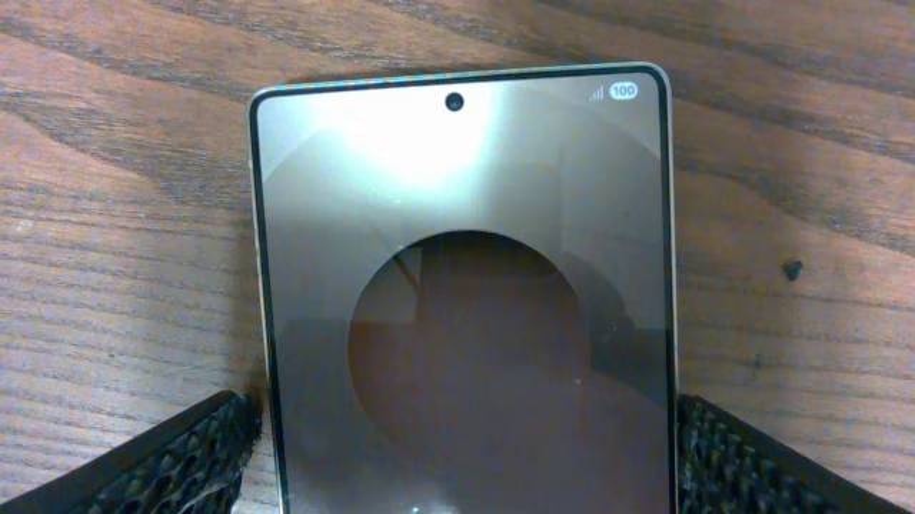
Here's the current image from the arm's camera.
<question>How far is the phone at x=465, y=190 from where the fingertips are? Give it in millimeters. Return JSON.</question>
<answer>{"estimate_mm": 47}</answer>
